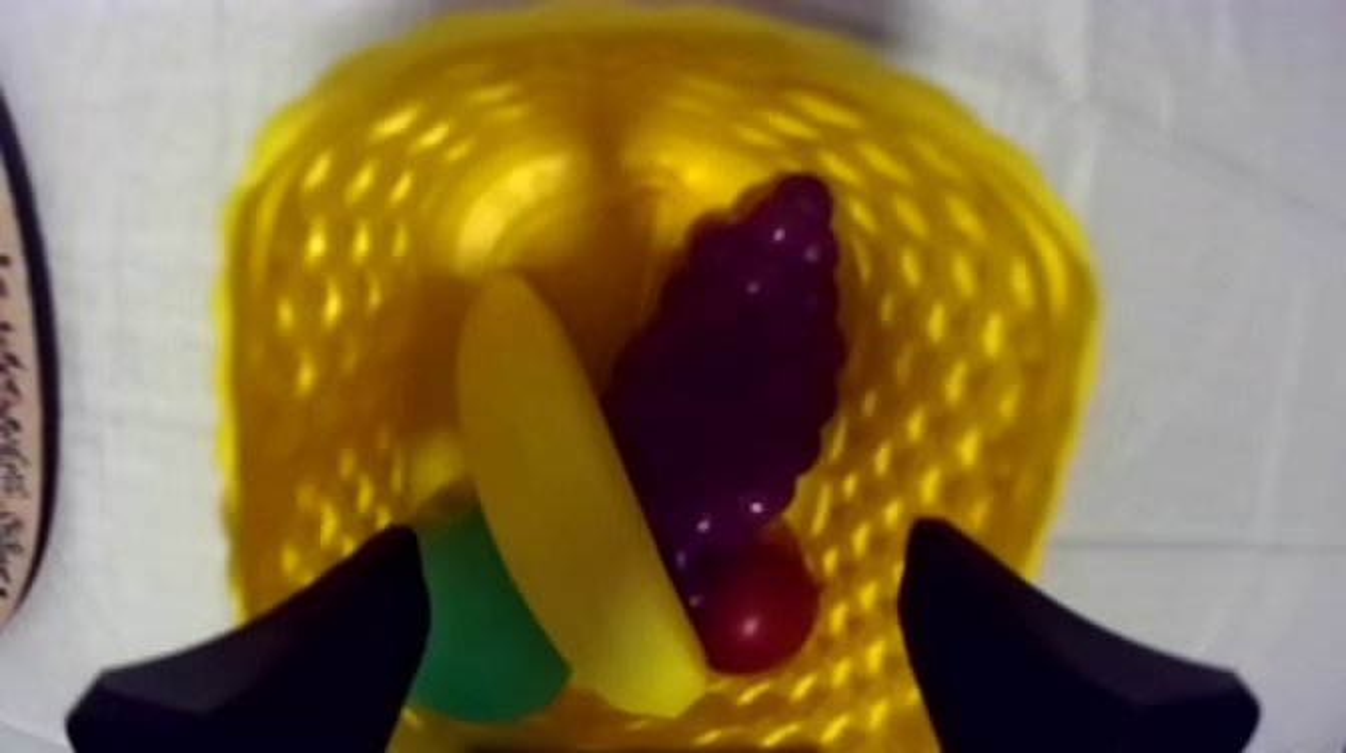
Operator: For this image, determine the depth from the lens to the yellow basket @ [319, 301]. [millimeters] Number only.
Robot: 153
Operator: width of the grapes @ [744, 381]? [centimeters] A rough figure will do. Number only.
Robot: 6
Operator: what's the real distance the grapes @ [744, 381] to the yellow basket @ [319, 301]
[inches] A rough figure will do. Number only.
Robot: 4
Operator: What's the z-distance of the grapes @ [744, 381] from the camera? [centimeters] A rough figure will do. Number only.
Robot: 20
